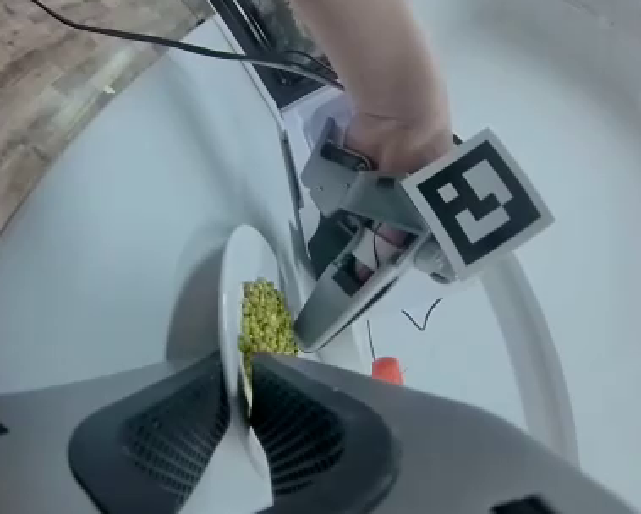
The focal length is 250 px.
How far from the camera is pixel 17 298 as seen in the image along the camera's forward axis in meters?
0.040

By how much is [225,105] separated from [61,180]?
0.246 meters

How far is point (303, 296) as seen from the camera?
11.88 inches

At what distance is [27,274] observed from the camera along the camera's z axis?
44 mm

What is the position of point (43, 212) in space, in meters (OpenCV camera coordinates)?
(-0.089, -0.013, 0.051)

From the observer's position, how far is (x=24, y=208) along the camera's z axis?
45 mm

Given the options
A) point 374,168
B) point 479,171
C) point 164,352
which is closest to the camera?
point 164,352

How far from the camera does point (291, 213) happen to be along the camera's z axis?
0.370 meters

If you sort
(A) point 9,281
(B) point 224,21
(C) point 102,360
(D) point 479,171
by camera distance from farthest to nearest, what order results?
(B) point 224,21 → (D) point 479,171 → (C) point 102,360 → (A) point 9,281

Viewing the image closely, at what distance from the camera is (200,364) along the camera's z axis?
9.2 centimetres

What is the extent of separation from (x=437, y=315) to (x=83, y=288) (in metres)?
1.417

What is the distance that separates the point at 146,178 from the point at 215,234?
0.061 metres

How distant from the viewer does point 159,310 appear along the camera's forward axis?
3.76 inches

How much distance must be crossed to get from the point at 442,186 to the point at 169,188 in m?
0.153

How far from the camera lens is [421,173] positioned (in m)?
0.144

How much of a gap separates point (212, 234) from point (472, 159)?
16.3 cm

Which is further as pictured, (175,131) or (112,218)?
(175,131)

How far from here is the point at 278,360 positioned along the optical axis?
0.103m

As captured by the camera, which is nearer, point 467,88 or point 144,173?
point 144,173

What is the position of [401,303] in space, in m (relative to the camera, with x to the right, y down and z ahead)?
(0.152, 0.086, 0.489)

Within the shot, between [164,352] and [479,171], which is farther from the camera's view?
[479,171]

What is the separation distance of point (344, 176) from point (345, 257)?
59 millimetres

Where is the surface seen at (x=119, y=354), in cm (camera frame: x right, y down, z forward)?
(-6.9, 3.8, 7.1)
